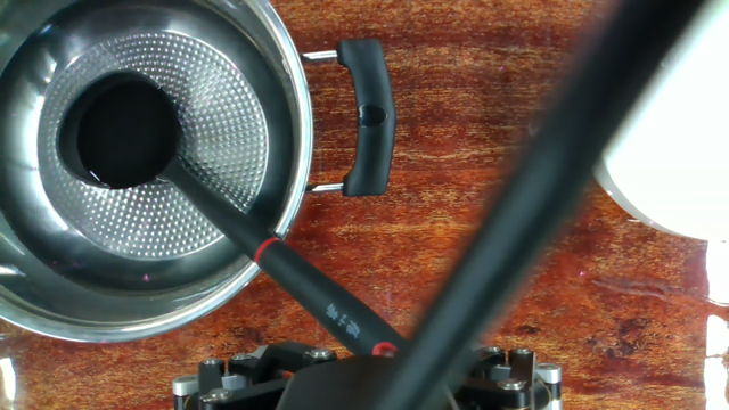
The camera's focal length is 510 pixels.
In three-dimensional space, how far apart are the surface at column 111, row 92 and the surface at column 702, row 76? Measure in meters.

0.492 meters.

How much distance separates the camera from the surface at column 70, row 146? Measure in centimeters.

41.8 centimeters.

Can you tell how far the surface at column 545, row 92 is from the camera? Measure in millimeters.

451 millimeters.

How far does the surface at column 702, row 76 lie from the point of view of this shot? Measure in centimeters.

43.5 centimeters.

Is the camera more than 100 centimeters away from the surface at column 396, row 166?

No.

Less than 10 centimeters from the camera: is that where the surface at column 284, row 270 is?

No.

